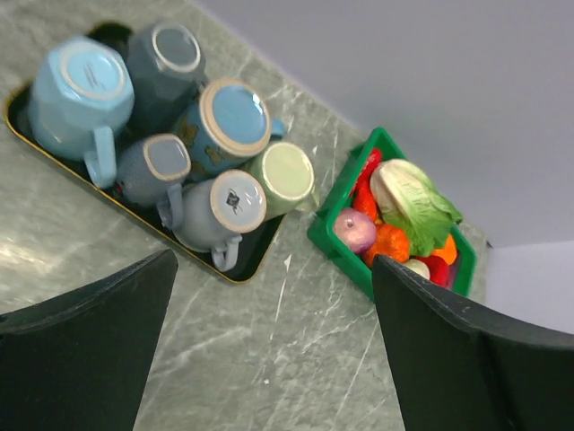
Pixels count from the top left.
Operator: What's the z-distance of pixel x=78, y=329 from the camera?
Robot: I'd say 8.2 cm.
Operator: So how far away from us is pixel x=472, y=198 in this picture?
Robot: Looks like 77.4 cm.
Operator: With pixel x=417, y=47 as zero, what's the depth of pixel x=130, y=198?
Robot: Approximately -10.7 cm.
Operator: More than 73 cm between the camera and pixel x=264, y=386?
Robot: no
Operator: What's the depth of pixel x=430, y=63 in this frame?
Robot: 49.1 cm or so.
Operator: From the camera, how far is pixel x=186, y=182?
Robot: I'd estimate 43.9 cm.
